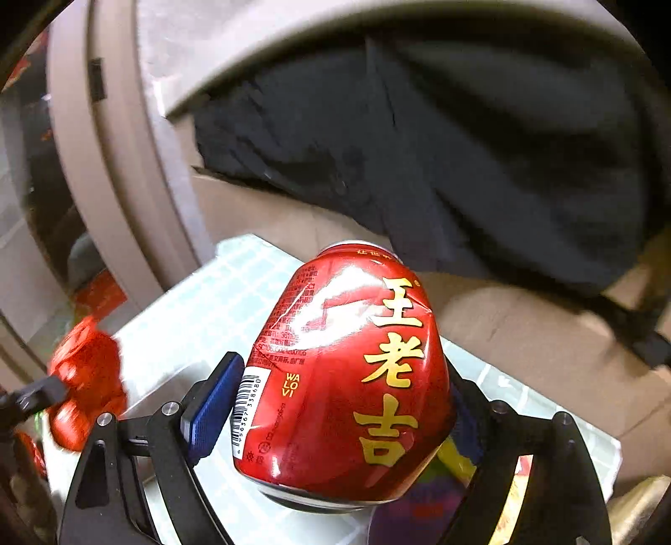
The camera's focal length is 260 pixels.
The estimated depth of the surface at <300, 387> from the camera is 8 centimetres.
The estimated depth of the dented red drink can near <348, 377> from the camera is 8 centimetres.
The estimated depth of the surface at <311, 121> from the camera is 19 centimetres.
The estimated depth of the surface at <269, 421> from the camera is 7 centimetres.
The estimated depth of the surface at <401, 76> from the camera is 12 centimetres.
